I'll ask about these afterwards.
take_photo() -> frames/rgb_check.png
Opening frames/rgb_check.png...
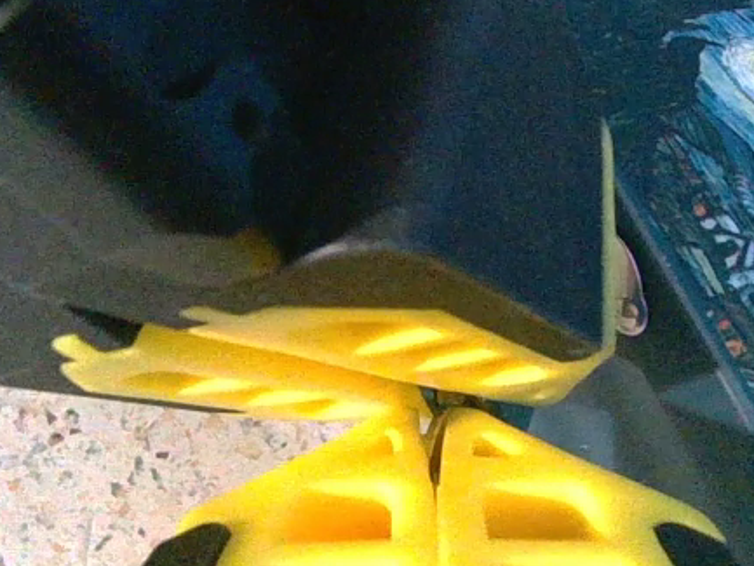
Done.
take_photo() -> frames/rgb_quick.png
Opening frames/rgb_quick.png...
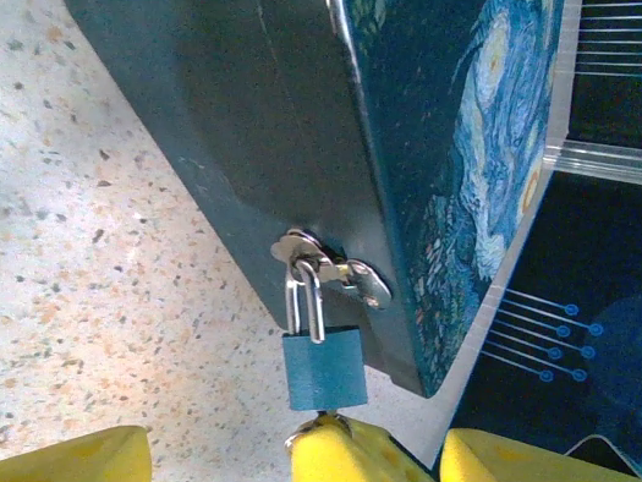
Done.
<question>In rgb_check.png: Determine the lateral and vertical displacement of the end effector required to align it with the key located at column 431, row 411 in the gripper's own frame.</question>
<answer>left 1 mm; up 9 mm</answer>
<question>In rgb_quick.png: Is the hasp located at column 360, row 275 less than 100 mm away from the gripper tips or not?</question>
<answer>yes</answer>
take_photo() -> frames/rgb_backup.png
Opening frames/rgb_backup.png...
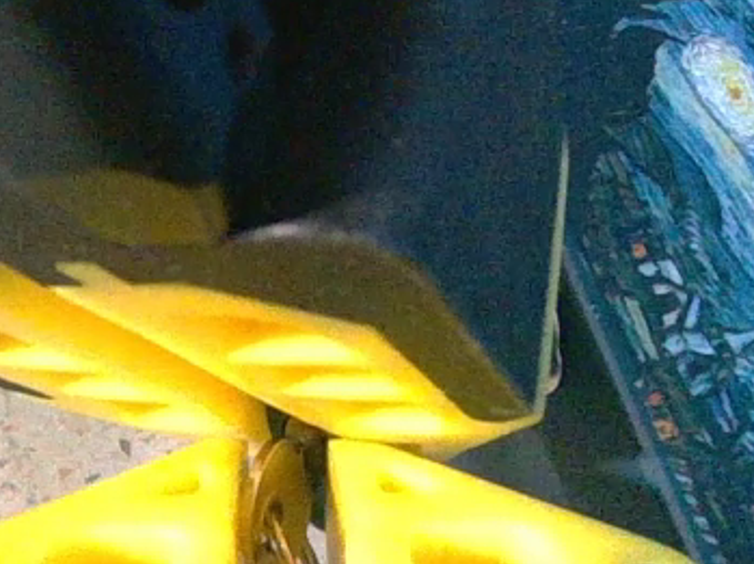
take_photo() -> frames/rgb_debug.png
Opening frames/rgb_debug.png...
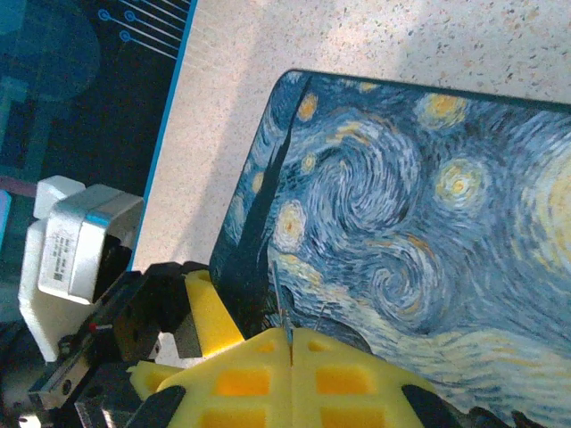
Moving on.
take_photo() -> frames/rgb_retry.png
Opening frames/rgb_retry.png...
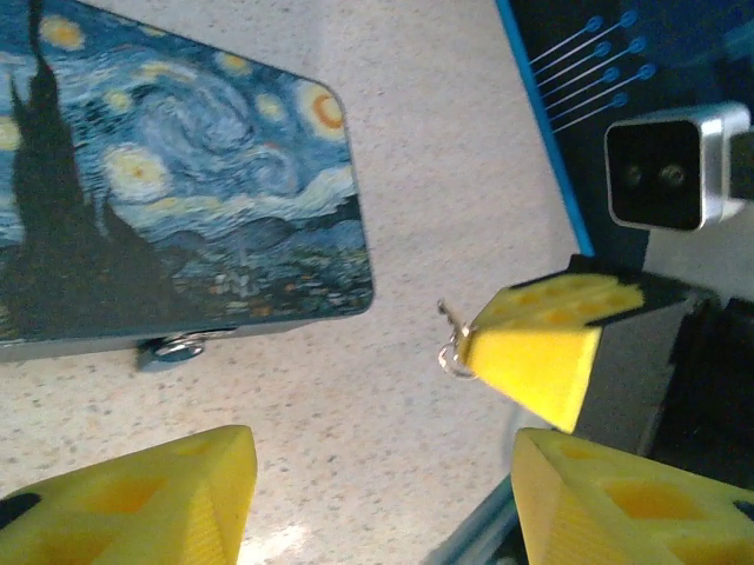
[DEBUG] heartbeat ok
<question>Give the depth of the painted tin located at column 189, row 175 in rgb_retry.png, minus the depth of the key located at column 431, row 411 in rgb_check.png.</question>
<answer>98 mm</answer>
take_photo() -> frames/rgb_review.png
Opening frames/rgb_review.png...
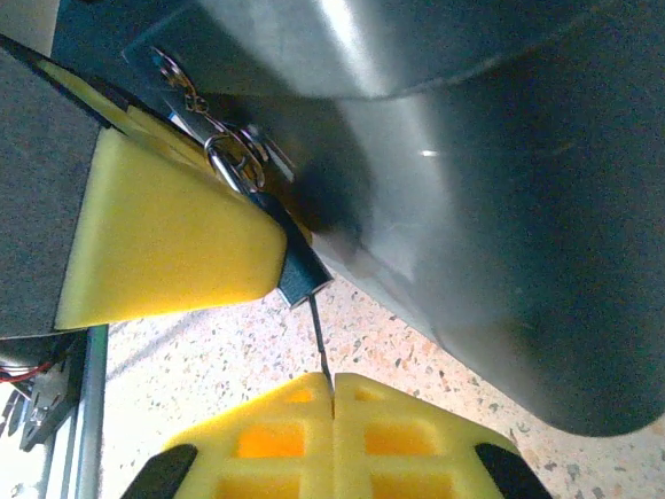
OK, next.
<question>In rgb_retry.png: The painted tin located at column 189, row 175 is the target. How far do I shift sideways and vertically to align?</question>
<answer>left 80 mm; up 27 mm</answer>
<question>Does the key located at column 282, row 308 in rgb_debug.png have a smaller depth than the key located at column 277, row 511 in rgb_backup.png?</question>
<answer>no</answer>
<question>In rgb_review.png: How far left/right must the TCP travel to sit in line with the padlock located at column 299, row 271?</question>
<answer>left 7 mm</answer>
